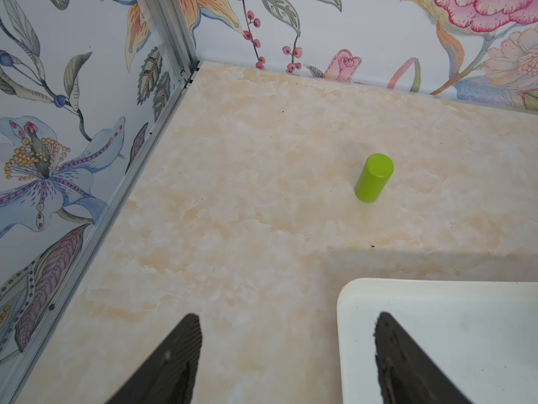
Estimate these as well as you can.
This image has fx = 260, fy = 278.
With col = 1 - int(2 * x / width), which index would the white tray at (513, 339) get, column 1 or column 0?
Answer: column 0
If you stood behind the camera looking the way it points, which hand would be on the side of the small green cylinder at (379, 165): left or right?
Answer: right
